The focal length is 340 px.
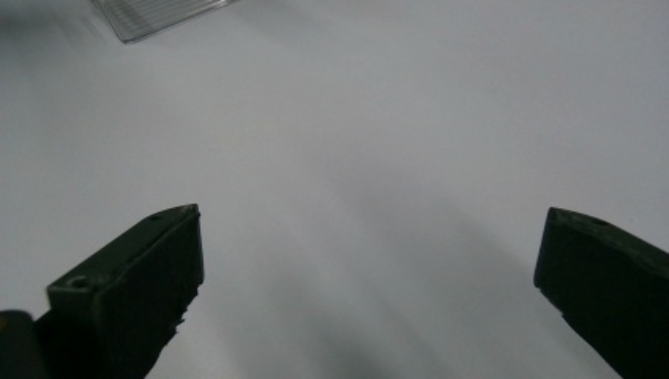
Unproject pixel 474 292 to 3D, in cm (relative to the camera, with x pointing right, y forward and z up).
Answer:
(6.1, 14.7, -4.4)

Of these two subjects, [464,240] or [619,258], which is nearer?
[619,258]

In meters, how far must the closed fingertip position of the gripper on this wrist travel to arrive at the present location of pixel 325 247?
0.058

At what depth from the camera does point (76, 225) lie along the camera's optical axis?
18.5 centimetres

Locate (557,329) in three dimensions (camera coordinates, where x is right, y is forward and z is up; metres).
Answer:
(0.090, 0.136, -0.056)

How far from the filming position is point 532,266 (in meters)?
0.152

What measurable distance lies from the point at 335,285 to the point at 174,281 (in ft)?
0.290

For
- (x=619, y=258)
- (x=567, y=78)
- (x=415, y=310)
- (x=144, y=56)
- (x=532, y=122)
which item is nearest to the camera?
(x=619, y=258)

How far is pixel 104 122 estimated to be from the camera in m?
0.233

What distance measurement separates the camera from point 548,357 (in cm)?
13.1

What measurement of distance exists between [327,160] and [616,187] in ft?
0.494

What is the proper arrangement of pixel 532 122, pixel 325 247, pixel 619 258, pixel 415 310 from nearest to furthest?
pixel 619 258
pixel 415 310
pixel 325 247
pixel 532 122

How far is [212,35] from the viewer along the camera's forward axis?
0.291 m

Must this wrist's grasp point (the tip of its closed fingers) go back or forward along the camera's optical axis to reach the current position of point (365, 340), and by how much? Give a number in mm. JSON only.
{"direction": "forward", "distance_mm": 27}

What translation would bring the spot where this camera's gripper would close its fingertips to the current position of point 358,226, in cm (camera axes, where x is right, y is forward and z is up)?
(0.4, 5.9, -1.0)

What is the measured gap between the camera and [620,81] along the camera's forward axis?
22.0 cm

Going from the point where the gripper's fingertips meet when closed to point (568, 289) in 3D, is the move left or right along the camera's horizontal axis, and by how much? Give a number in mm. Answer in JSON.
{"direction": "right", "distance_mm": 47}

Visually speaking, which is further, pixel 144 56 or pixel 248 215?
pixel 144 56

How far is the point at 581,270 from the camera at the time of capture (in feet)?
0.252

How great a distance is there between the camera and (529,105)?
0.699 feet

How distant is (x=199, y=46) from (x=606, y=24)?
32.0cm

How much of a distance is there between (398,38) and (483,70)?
0.233 feet

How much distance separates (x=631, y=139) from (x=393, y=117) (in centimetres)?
13.3

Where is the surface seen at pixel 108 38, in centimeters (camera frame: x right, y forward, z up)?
(-20.0, 30.1, 13.4)

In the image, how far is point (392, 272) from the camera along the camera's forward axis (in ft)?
0.510

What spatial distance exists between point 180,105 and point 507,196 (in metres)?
0.215
